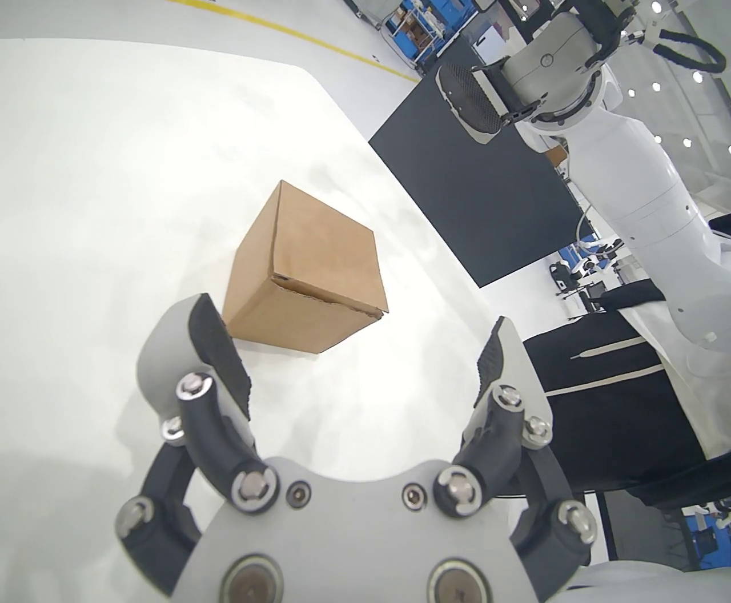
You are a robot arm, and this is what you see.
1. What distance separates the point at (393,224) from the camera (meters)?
0.424 m
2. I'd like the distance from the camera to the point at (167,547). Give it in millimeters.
58 mm
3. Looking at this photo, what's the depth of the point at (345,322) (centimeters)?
18.7 cm
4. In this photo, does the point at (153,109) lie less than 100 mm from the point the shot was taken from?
no
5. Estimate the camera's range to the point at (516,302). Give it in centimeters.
309.8 cm
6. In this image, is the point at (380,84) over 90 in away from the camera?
yes
